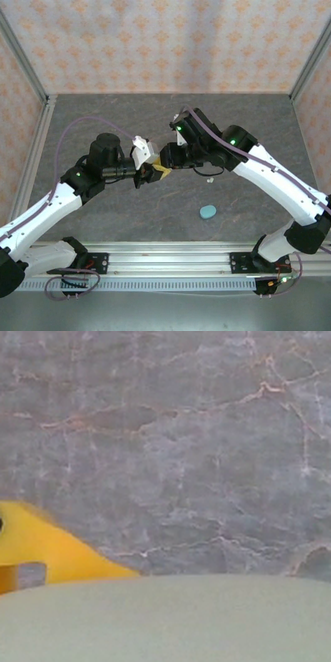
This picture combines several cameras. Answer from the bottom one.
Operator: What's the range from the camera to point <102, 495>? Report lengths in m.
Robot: 0.416
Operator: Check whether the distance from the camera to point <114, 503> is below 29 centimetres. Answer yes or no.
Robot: No.
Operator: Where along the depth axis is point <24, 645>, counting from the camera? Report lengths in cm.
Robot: 7.7
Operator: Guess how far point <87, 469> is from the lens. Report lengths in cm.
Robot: 42.1
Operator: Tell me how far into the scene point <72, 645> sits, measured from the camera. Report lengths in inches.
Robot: 3.0
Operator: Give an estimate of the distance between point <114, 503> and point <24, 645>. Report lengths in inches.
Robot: 13.3
